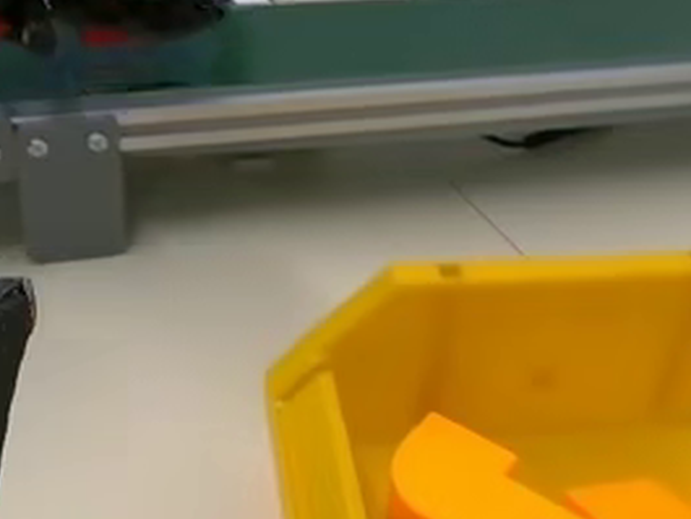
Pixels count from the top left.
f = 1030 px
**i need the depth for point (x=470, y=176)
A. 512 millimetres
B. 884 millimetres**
A

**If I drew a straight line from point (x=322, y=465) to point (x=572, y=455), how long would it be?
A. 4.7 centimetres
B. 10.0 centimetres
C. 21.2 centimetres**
B

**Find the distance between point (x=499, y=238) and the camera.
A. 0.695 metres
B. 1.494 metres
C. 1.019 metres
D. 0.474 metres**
D

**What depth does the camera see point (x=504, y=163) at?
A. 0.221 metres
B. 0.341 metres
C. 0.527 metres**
C

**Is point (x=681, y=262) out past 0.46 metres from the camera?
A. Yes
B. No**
B

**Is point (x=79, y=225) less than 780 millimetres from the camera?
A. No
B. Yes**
B

